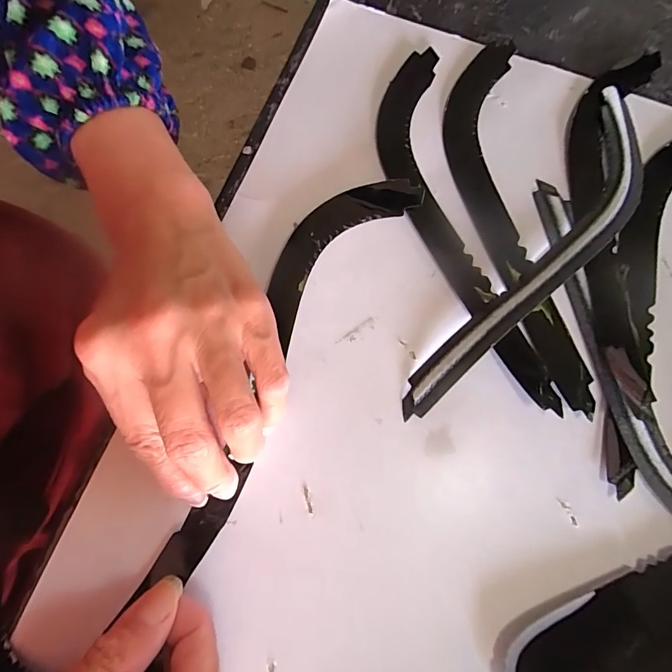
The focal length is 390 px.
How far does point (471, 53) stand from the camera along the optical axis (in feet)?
0.745

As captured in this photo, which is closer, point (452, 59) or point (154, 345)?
point (154, 345)

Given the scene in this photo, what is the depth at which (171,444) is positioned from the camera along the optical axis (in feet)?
0.462

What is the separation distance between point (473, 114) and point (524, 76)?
40 millimetres

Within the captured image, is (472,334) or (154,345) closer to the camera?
(154,345)

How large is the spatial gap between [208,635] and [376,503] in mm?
86

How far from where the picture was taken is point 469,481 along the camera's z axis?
188 mm

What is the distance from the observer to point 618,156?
0.686 feet

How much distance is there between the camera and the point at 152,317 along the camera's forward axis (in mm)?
138

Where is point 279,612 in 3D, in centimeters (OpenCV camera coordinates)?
(-2.6, 12.6, 18.0)

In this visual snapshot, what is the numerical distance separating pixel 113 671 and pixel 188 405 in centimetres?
9.4

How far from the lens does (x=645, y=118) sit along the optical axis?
217mm

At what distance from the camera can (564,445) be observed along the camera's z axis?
0.187m

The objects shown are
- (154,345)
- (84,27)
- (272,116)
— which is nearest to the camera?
(154,345)

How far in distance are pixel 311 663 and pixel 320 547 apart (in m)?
0.048

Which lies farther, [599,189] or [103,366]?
[599,189]

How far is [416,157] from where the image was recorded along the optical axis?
0.214 m

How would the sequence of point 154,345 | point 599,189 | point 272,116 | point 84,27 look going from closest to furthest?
point 154,345
point 84,27
point 599,189
point 272,116

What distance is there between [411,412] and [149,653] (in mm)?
140

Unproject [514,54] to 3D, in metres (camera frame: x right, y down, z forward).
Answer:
(0.101, -0.160, 0.224)

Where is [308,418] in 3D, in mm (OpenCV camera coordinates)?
(-14, 40, 193)

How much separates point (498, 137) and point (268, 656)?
0.927 ft

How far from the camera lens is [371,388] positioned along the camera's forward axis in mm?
196
